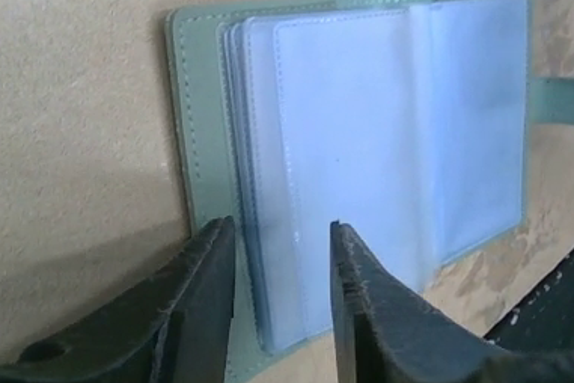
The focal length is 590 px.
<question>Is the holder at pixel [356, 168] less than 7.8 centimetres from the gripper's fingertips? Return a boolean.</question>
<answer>true</answer>
